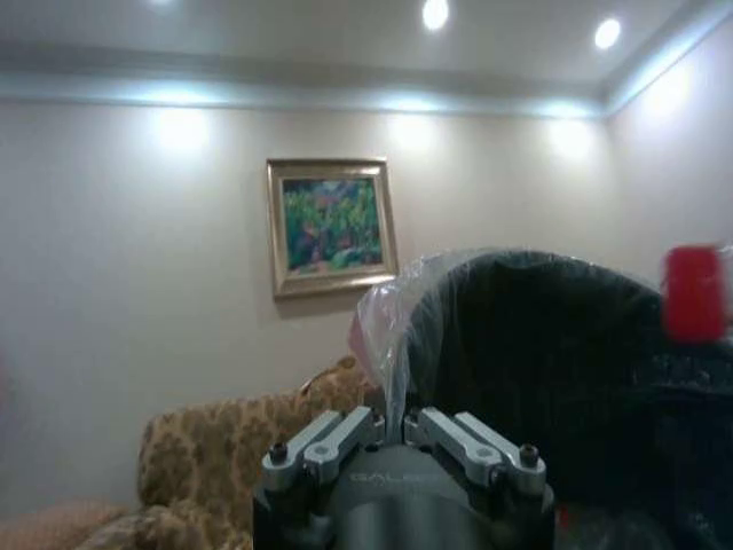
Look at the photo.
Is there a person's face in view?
No, no face is visible.
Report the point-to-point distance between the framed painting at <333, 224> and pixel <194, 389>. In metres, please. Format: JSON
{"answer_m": 1.06}
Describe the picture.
A gripper points toward a dark container lined with clear plastic, with a patterned sofa, a framed painting on a pale wall and a blurry red object at the right.
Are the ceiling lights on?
Yes, they are on.
